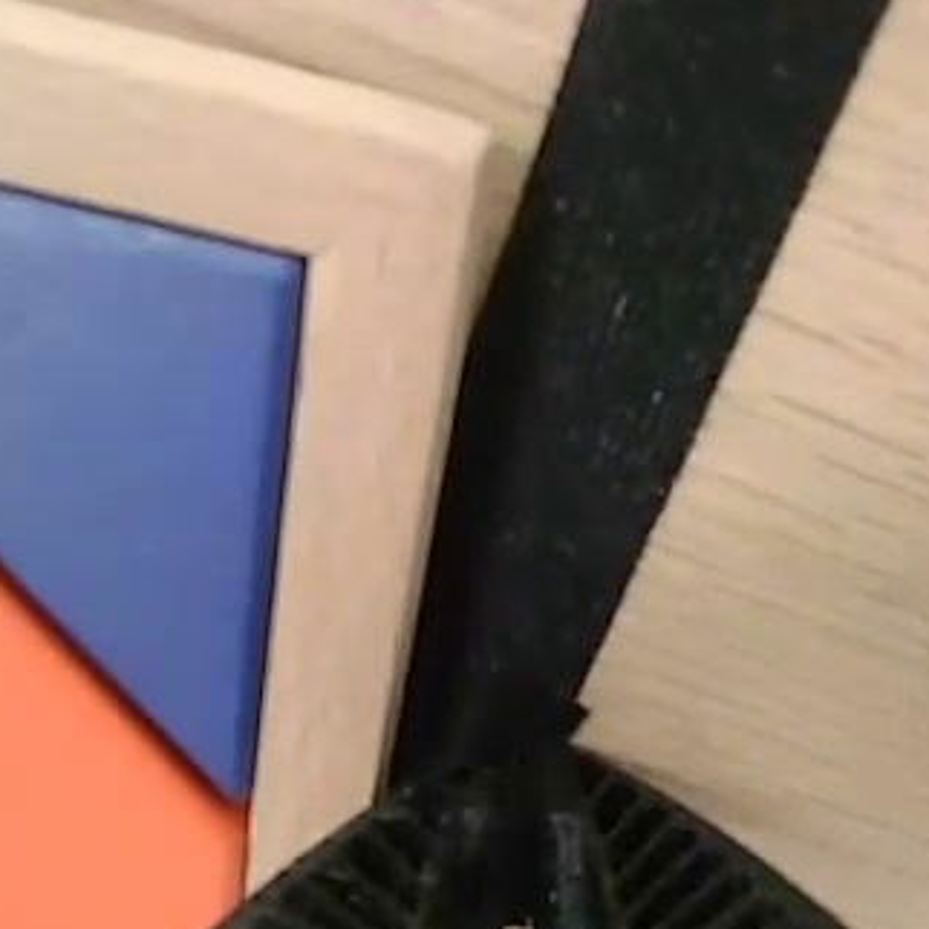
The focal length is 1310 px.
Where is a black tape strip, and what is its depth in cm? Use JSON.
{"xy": [719, 47], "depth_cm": 8.7}
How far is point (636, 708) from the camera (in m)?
0.12
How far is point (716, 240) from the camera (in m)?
0.09
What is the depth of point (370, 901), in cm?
10.0
